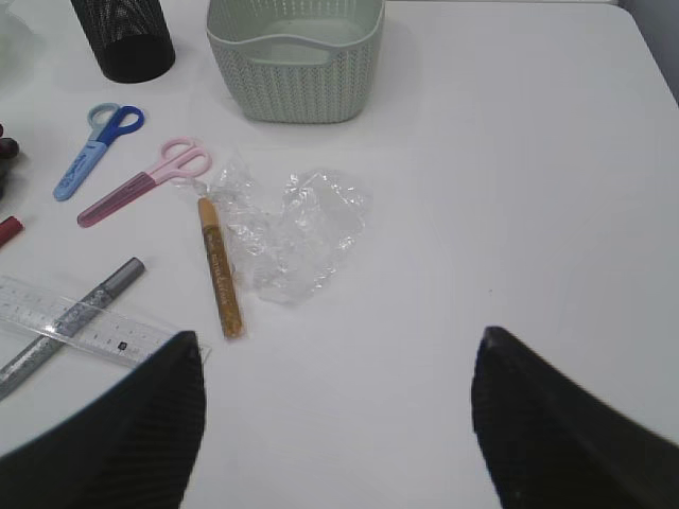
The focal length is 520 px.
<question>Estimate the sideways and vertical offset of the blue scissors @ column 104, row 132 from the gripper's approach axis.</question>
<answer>20.9 cm left and 4.2 cm down</answer>
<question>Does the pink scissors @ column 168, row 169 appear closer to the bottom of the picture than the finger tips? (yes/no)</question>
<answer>No</answer>
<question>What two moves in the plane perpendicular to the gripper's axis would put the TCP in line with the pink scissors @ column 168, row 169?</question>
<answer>14.2 cm left and 6.4 cm down</answer>
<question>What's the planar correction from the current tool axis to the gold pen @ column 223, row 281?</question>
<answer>7.9 cm left and 11.5 cm down</answer>
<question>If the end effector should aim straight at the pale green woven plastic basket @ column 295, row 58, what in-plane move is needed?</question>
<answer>2.7 cm left and 2.8 cm up</answer>
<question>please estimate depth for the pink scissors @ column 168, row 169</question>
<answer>About 46.1 cm</answer>
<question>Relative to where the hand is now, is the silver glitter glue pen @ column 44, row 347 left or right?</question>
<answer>Left</answer>
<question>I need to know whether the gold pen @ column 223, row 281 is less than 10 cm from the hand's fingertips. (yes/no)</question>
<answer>No</answer>
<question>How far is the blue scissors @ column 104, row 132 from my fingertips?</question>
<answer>About 44.6 cm</answer>
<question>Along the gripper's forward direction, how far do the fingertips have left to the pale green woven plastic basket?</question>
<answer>About 35.2 cm</answer>
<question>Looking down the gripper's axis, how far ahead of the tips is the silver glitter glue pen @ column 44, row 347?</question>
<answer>About 19.8 cm</answer>
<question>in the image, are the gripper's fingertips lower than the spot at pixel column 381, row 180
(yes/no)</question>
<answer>Yes</answer>
